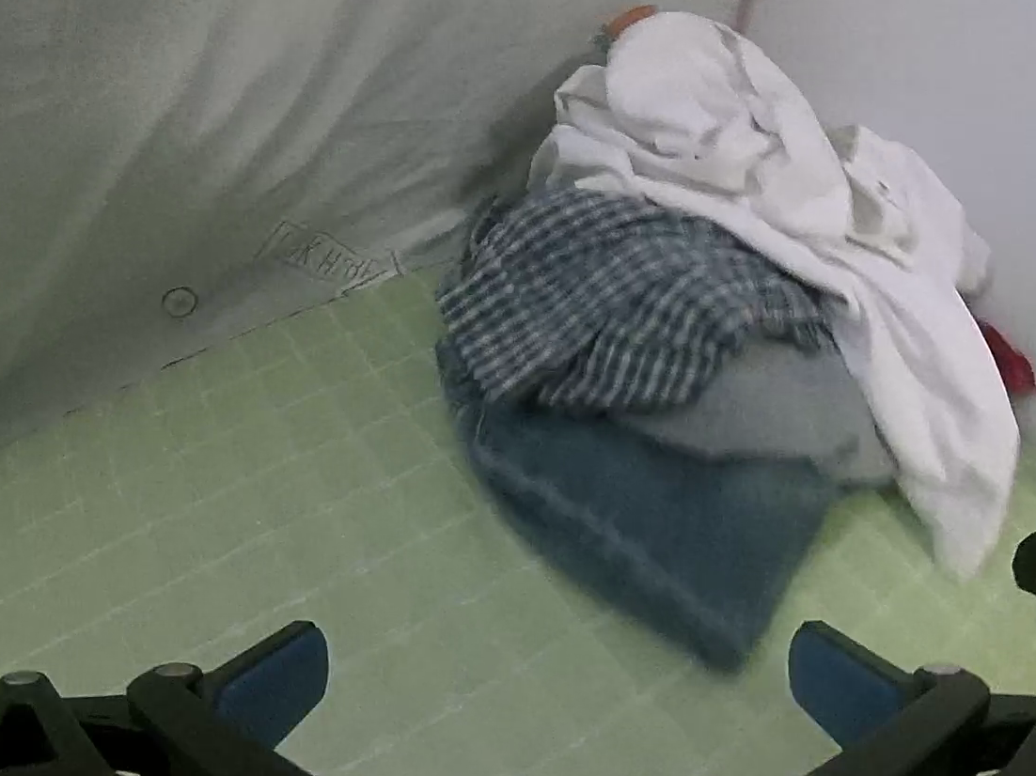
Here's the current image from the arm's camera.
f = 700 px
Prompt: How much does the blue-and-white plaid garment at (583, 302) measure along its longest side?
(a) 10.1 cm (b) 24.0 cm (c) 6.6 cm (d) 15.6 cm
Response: b

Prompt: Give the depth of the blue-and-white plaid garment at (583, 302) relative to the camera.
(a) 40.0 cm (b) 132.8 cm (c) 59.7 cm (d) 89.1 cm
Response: a

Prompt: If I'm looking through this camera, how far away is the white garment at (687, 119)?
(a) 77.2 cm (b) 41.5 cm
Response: b

